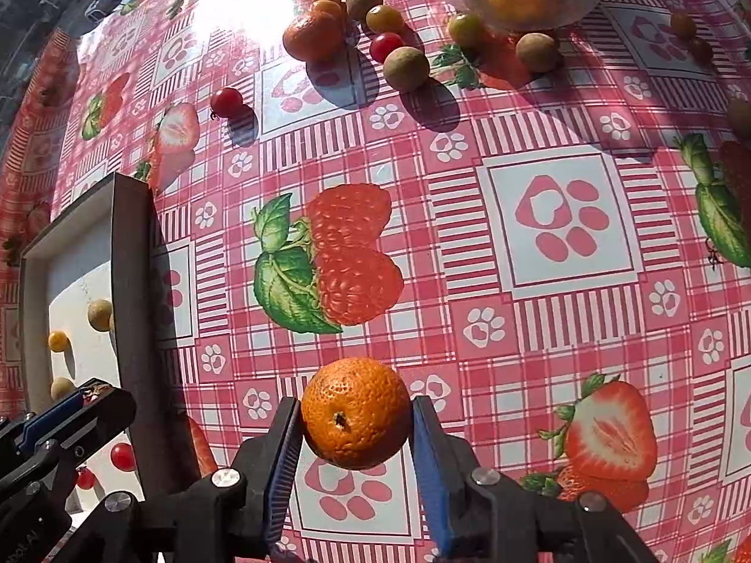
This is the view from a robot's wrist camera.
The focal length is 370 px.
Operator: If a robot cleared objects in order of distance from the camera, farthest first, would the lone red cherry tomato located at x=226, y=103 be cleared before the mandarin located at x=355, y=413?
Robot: yes
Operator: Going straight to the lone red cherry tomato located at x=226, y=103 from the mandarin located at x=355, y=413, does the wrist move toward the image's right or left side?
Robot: left
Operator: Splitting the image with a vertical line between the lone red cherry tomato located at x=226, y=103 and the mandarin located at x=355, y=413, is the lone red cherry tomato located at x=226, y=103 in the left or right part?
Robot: left
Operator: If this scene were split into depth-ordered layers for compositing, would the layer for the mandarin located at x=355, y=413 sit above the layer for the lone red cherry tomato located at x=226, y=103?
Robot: yes
